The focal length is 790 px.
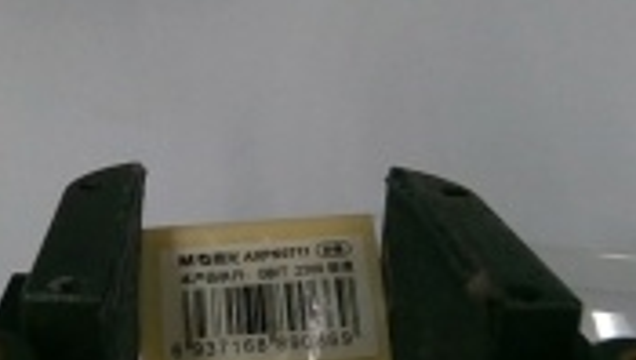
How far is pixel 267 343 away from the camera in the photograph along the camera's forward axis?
3.57 inches

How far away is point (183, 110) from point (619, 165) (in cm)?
10.5

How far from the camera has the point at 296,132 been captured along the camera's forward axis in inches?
7.67

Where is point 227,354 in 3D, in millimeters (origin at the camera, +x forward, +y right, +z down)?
(90, -11, 20)

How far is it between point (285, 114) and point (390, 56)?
3.2 cm

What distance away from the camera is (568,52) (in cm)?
21.4

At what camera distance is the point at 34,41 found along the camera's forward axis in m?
0.20

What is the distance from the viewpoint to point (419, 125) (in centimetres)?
20.0

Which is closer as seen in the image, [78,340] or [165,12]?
[78,340]

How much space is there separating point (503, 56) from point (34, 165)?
0.397 ft

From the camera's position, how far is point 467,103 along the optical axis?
0.669 feet

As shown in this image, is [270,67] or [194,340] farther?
[270,67]

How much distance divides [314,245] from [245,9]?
0.13 meters

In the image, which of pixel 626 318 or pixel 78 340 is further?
pixel 626 318

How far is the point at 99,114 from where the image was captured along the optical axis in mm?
190

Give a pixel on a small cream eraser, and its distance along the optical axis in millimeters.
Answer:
(263, 310), 91 millimeters

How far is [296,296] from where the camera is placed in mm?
92

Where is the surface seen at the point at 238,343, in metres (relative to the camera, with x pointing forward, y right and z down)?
(0.090, -0.009, 0.019)
